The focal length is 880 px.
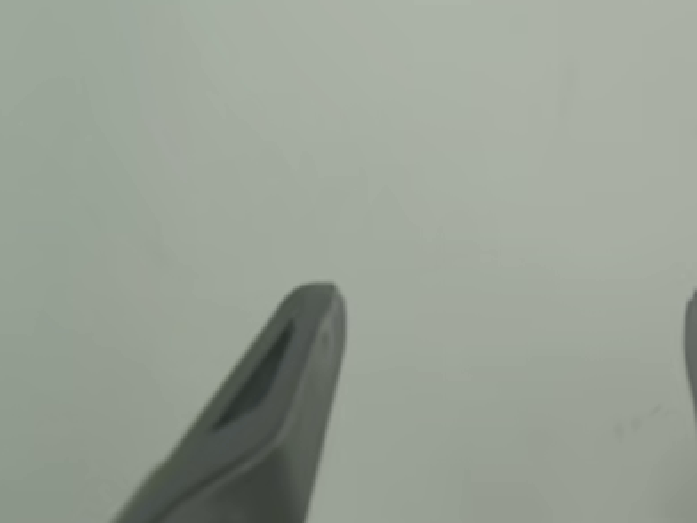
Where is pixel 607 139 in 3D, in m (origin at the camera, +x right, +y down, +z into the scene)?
(0.180, -0.086, 0.592)

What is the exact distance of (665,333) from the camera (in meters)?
0.635

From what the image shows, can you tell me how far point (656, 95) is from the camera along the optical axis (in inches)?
22.52

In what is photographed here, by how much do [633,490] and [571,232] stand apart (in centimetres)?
23.6

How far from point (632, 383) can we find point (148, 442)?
0.411m

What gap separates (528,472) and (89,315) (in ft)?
1.239

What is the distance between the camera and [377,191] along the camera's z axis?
25.58 inches

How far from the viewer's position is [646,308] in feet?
2.071

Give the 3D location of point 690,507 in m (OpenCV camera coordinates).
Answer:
(0.283, 0.208, 0.688)

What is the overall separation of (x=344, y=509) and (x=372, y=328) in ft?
0.588

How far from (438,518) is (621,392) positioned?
0.657 ft

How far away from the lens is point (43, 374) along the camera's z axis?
0.783 m

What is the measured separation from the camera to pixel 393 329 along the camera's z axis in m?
0.690

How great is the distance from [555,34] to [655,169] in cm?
11.9

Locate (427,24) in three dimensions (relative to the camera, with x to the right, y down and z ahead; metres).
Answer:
(0.054, -0.163, 0.597)

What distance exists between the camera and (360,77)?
62.2cm

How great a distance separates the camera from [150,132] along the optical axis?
678 millimetres

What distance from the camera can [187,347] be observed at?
0.739 m
